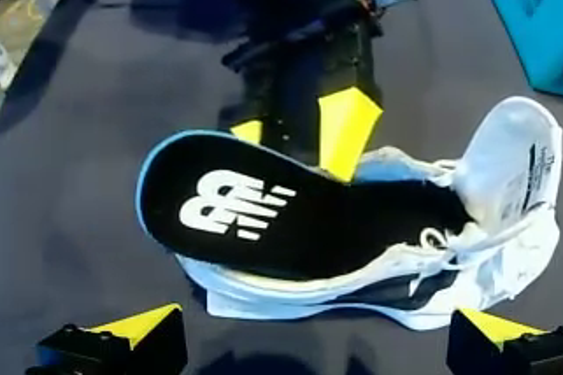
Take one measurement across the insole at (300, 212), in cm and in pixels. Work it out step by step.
Physical span ~ 5.3 cm
Opposite edges: (285, 278), (311, 169)
Span in the image = sqrt((311 - 285)**2 + (278 - 169)**2) = 112 px
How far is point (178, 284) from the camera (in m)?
0.261
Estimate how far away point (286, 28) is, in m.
0.202
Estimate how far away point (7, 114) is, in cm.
30.6
